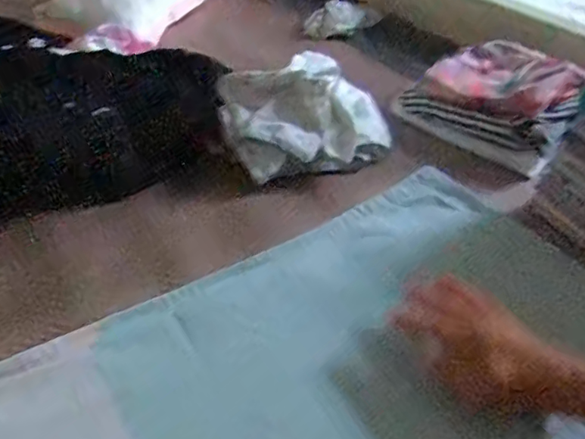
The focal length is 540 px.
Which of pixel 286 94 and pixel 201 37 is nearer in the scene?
pixel 286 94

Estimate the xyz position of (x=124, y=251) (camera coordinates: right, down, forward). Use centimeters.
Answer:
(-19.6, 3.8, 63.2)

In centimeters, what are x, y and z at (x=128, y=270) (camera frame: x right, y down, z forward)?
(-18.5, 5.8, 60.9)

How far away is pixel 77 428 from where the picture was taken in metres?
0.447

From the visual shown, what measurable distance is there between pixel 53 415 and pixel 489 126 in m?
0.607

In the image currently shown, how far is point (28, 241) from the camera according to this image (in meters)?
0.641

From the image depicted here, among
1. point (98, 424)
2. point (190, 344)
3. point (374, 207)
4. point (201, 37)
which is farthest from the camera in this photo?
point (201, 37)

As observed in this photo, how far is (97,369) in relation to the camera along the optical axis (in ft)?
1.586

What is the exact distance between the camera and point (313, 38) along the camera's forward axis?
1.061 metres

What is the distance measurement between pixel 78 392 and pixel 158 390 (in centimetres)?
6.8

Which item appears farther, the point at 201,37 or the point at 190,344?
the point at 201,37

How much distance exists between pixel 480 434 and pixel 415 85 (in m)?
0.553

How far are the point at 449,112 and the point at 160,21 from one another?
0.618m

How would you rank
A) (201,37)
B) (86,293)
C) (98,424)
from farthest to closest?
(201,37) > (86,293) > (98,424)

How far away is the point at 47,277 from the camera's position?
591mm

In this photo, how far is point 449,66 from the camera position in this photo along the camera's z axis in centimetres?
82.6

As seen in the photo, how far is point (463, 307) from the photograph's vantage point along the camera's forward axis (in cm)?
47.9

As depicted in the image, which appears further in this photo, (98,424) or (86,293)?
(86,293)

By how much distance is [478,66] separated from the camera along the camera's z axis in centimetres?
83.2

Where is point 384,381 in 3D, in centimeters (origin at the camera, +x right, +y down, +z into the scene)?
(8.2, 14.4, 48.2)

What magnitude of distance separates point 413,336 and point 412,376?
3.5cm

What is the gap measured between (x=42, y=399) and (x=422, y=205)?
462 millimetres

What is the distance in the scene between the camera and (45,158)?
0.682 metres
